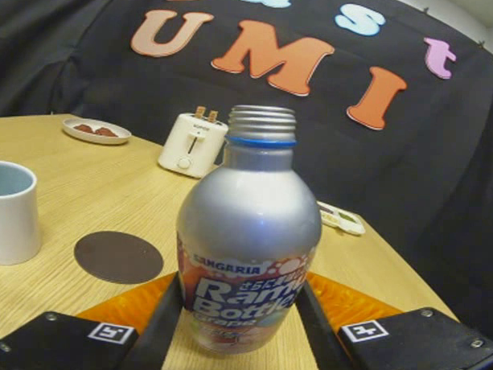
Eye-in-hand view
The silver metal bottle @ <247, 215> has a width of 6.3 cm.
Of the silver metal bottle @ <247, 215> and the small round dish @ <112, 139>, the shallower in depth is the silver metal bottle.
